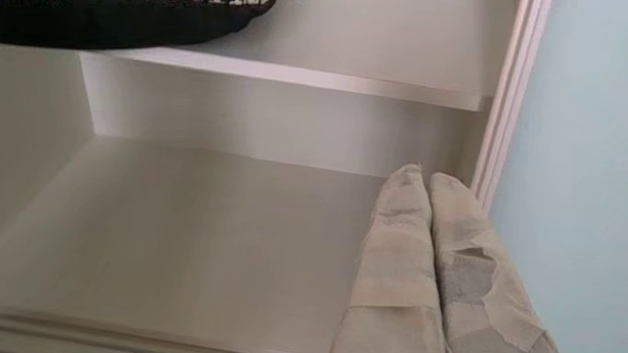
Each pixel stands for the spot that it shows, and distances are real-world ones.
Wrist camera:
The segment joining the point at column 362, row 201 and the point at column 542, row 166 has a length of 586 mm.
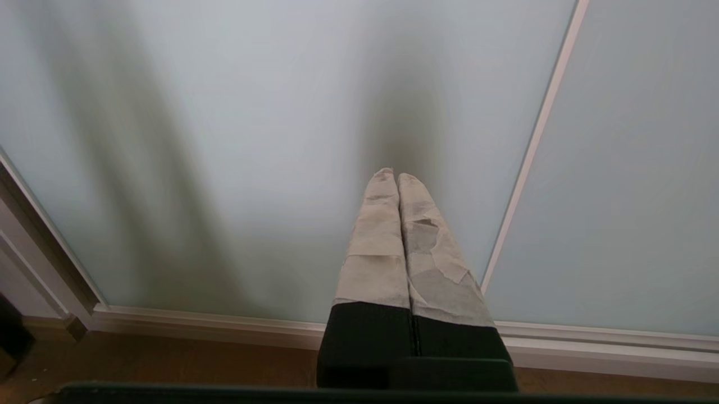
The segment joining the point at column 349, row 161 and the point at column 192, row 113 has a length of 225 mm.
